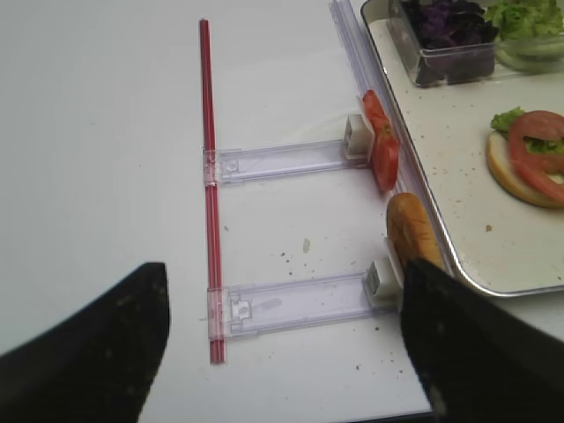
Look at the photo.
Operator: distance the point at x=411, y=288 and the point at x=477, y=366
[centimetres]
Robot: 3.2
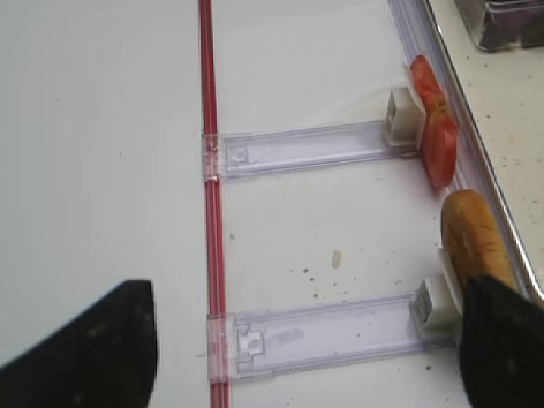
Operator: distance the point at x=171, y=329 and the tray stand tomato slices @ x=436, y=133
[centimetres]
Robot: 20.3
